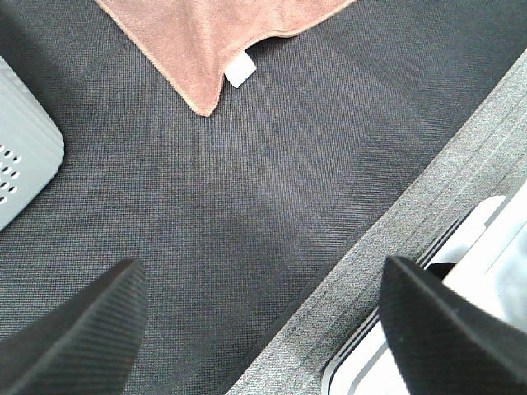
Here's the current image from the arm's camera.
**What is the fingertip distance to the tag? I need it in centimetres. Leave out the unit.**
29

